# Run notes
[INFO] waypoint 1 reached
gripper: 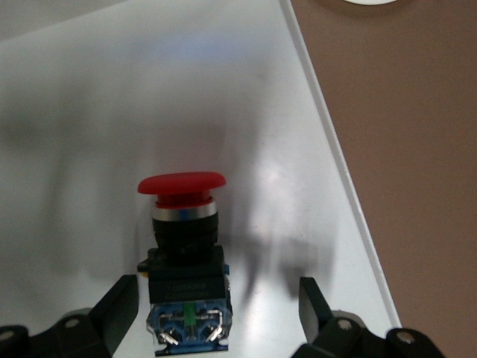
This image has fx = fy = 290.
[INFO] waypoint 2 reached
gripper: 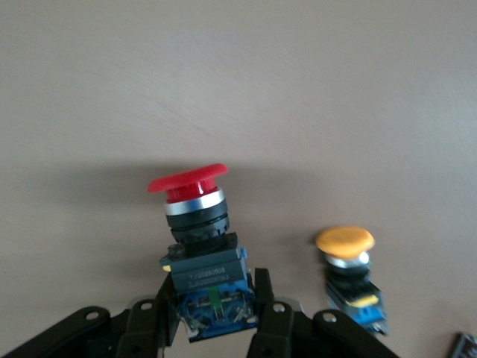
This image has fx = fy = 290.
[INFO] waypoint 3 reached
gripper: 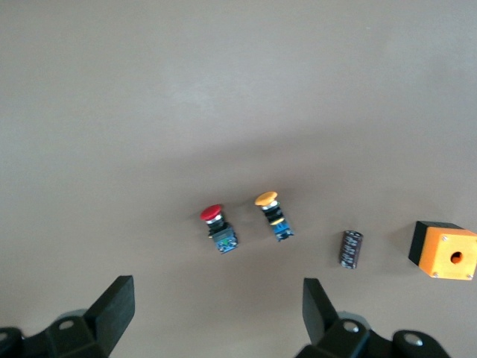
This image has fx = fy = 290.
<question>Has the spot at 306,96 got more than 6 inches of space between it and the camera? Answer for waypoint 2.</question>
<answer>yes</answer>
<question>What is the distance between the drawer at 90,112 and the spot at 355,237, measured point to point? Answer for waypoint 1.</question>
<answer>Best guess: 6.4 inches.</answer>
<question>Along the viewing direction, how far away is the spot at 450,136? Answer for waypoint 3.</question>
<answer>It's roughly 19.0 inches from the lens.</answer>
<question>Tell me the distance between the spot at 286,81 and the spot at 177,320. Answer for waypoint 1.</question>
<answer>About 5.2 inches apart.</answer>
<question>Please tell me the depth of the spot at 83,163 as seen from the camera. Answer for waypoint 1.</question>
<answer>Approximately 6.2 inches.</answer>
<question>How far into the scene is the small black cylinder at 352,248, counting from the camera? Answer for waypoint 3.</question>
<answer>The small black cylinder at 352,248 sits about 19.5 inches away.</answer>
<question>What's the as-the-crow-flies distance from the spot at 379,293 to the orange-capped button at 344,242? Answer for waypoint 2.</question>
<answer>That's roughly 1.7 inches.</answer>
